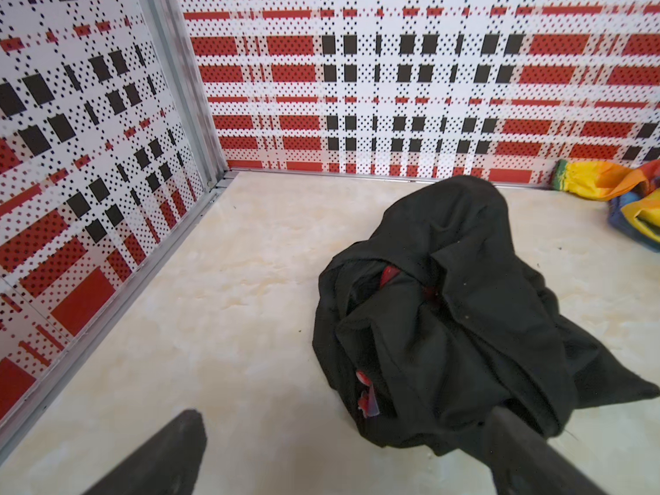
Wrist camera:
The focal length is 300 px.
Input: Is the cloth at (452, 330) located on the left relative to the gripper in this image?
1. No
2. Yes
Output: 1
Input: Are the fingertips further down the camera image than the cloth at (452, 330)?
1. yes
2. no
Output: 1
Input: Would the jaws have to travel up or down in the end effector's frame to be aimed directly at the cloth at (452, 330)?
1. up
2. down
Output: 2
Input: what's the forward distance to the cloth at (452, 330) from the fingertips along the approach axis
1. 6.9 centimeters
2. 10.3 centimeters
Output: 2
